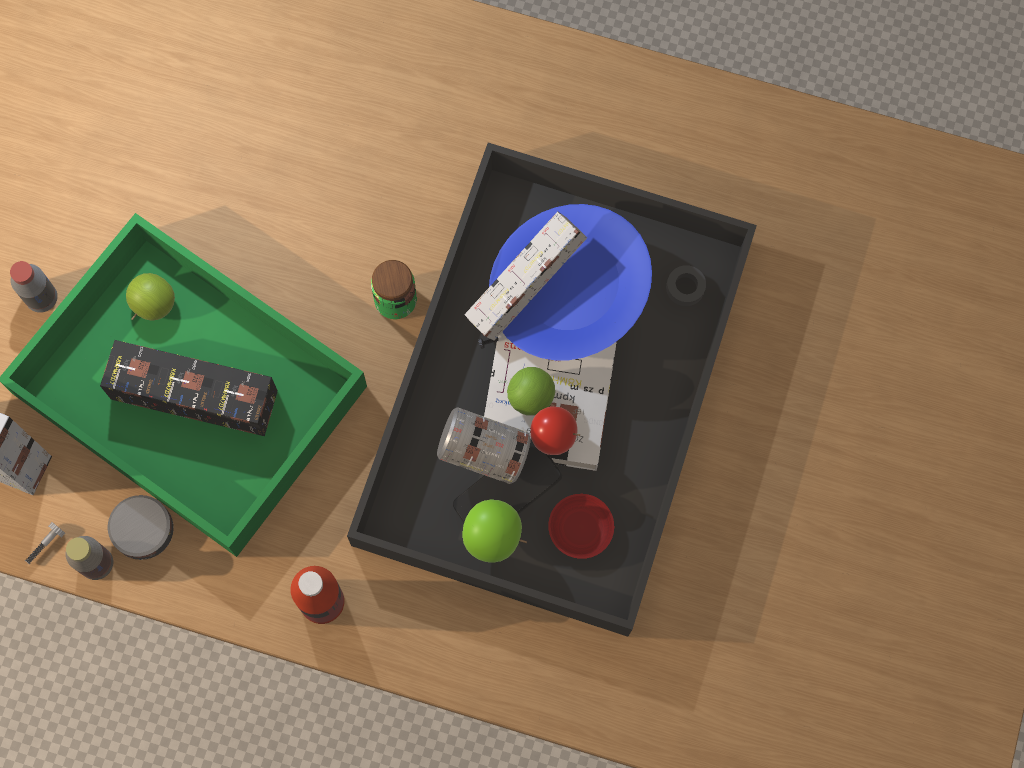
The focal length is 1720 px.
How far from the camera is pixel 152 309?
2403mm

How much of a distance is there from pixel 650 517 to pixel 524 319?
12.89 inches

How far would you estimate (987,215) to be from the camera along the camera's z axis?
251.8 cm

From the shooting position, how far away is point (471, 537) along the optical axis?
228.2cm

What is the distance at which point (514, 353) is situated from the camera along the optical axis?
241.3 cm

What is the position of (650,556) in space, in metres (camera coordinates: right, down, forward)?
(0.185, 0.231, 2.300)

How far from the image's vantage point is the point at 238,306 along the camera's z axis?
2.462 m

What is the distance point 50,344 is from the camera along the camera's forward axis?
2.410 metres

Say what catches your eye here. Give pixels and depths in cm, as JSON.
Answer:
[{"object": "can", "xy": [140, 527], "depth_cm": 234.2}, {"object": "bottle", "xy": [317, 594], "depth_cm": 221.3}]

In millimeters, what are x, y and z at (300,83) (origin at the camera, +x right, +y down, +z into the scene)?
(-315, -447, 2560)

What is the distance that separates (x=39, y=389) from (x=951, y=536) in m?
1.293

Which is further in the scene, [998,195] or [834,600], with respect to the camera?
[998,195]

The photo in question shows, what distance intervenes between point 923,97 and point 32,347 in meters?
1.974

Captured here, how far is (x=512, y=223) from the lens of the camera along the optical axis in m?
2.501

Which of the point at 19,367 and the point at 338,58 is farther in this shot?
the point at 338,58

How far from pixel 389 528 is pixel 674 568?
397 mm

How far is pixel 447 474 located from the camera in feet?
7.875
